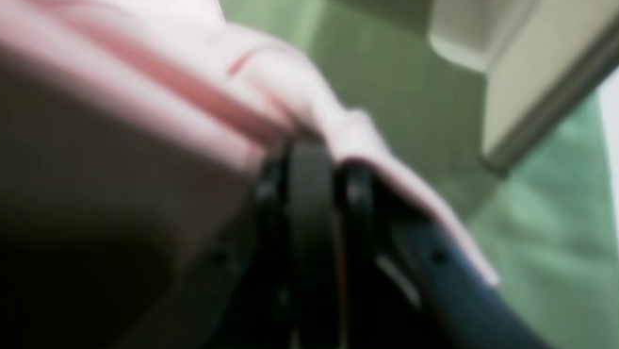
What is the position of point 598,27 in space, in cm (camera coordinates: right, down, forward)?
(17.4, -8.8, 31.1)

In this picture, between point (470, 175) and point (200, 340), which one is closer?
point (200, 340)

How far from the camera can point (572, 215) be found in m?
0.408

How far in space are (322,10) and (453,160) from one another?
0.174 meters

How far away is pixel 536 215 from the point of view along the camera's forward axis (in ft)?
1.308

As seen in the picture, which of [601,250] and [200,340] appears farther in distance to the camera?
[601,250]

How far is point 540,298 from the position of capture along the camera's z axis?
0.359 m

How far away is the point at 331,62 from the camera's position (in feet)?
1.414

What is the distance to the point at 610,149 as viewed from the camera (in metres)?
0.461

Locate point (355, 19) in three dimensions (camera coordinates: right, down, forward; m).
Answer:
(0.041, -0.135, 0.465)

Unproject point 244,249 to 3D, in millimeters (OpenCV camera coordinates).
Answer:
(-11, 13, 86)

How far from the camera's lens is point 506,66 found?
429 millimetres

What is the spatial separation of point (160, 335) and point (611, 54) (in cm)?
32.9

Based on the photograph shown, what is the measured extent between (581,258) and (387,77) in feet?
0.696

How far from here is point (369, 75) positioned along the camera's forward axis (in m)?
0.434

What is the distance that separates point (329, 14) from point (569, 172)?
0.808ft

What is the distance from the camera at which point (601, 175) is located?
44.1cm

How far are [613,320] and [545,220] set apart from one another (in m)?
0.088

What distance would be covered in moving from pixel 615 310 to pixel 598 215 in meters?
0.083

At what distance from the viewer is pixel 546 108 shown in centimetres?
35.4

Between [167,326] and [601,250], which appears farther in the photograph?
[601,250]
